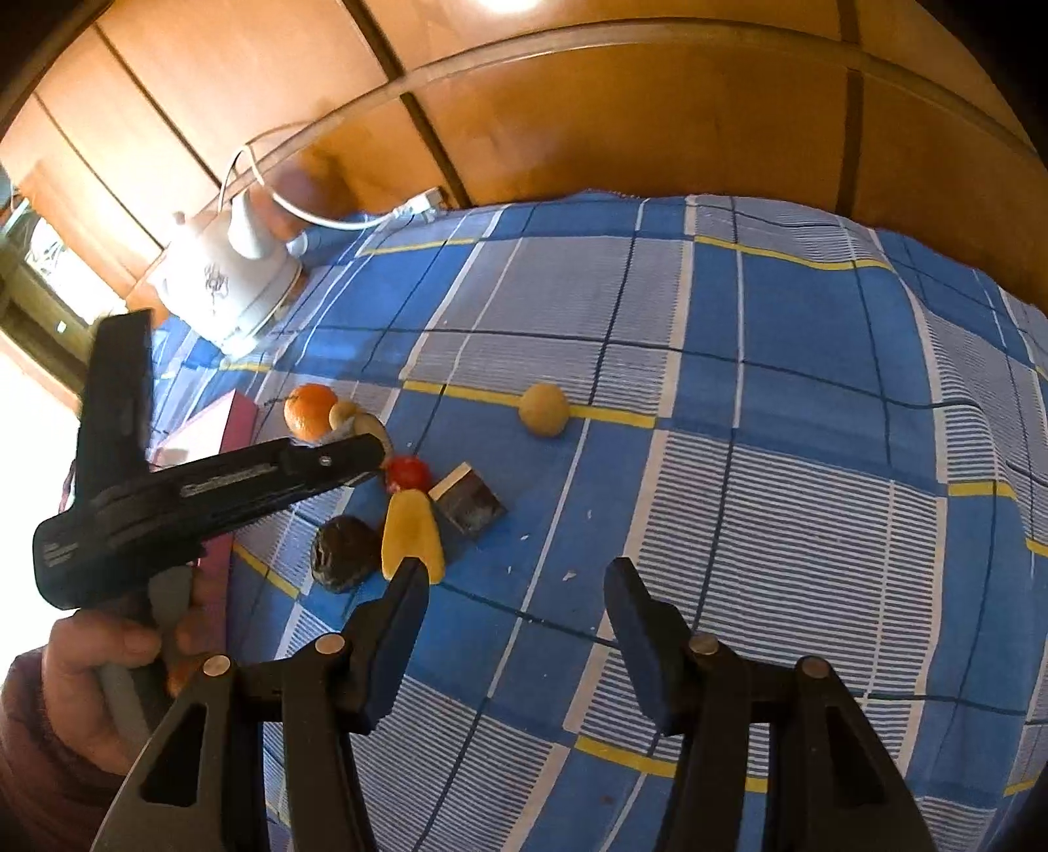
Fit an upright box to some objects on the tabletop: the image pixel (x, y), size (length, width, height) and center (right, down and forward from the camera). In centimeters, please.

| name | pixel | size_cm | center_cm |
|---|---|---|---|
| round tan ball | [543, 409] | [2.4, 2.2, 1.7] | [1.2, -0.6, 21.0] |

